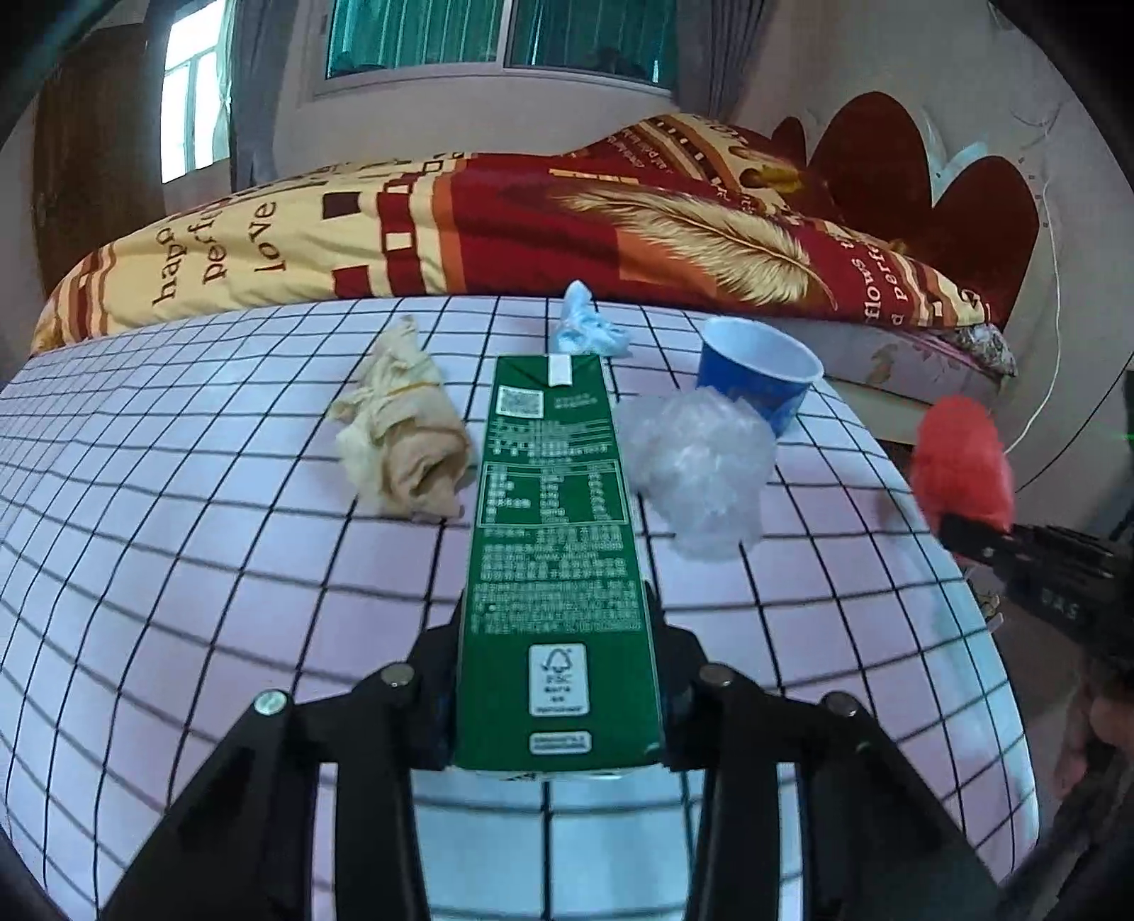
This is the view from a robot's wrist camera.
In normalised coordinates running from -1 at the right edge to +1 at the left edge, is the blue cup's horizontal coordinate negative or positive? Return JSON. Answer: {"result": "negative"}
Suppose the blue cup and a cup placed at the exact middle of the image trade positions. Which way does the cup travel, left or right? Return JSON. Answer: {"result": "right"}
